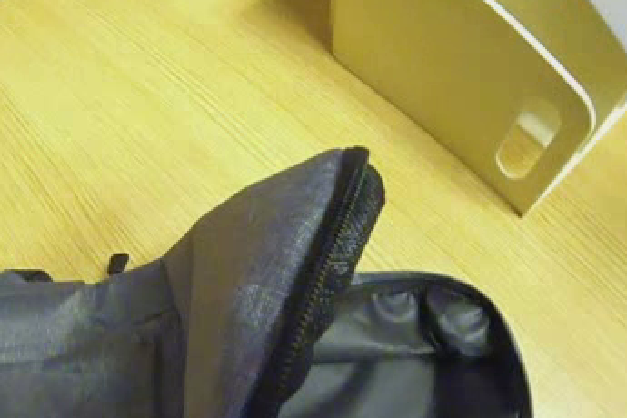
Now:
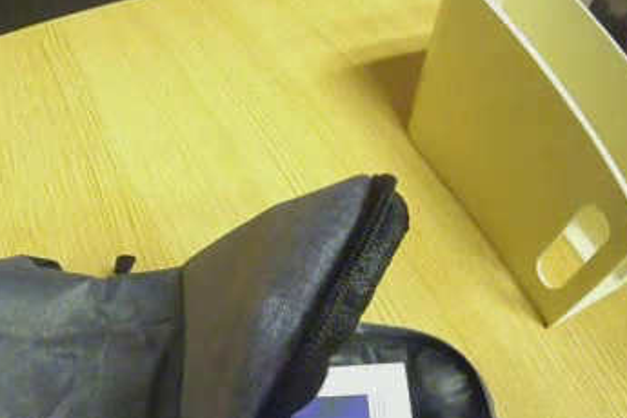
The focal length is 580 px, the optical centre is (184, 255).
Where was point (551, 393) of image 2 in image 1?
[542, 280]
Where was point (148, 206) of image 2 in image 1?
[99, 196]
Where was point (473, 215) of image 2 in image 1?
[420, 122]
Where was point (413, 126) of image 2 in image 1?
[337, 48]
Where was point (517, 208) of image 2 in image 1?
[461, 108]
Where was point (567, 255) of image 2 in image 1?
[525, 143]
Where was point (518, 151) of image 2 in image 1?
[450, 59]
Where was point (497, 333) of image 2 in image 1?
[475, 234]
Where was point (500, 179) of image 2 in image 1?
[438, 88]
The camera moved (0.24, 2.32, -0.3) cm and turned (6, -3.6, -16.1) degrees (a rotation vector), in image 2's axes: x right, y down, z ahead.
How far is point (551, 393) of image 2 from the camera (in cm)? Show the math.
In image 1: (542, 280)
Lens distortion: too large to triangulate
Depth by eye ~ 32.8 cm
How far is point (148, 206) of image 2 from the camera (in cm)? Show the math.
In image 1: (99, 196)
Lens distortion: too large to triangulate
Depth by eye ~ 42.4 cm
